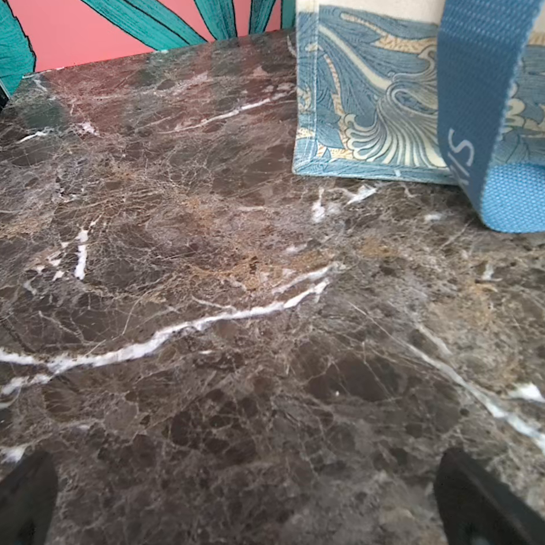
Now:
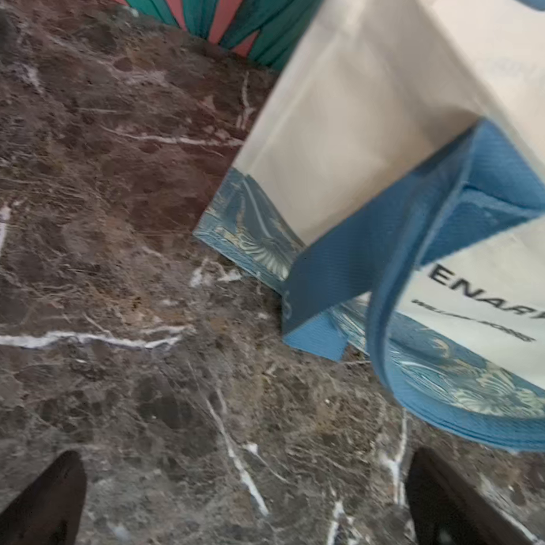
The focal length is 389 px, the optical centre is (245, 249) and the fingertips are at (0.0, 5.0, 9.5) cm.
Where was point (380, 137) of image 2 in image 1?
out of view
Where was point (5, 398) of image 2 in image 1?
[121, 430]
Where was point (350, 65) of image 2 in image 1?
out of view
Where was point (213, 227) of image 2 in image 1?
[312, 152]
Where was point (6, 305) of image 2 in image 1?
[100, 321]
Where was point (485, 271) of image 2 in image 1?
out of view
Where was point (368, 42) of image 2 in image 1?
out of view
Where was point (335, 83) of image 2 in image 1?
out of view
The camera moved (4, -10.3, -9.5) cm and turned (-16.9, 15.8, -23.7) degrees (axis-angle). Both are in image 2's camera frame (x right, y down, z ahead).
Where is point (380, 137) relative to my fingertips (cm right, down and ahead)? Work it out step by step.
In image 1: out of view, so can't triangulate
Depth by eye ≈ 16.6 cm
Right of the camera ≈ 5.8 cm
Down from the camera ≈ -4.5 cm
Offset = (right, down, depth) − fingertips = (5.8, -4.5, 16.6) − (0.0, 5.0, 9.5) = (5.8, -9.5, 7.1) cm
Is that point where the fingertips would close? no
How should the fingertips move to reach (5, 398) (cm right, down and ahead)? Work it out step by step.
In image 1: (121, 430)
Lens distortion: small
Corrected for the turn = (121, 430) rotated by (16.9, -15.8, 23.7) degrees = (-43, 232)
Disparity in y = 232 − 398 = -166 px
Pixels from centre = 232 − 249 = -17 px
Depth = (focal length × move down − pixels from centre × move ahead) ÷ disparity = (389 × (-10.3) − (-17) × (-9.5)) ÷ (-166) = (-4006.7 − 161.5) ÷ (-166) = -4168.2 ÷ (-166) = 25.1 cm
Right of the camera ≈ -15.5 cm
Down from the camera ≈ 9.1 cm
Offset = (right, down, depth) − fingertips = (-15.5, 9.1, 25.1) − (0.0, 5.0, 9.5) = (-15.5, 4.1, 15.6) cm
Is that point where the fingertips would close? no
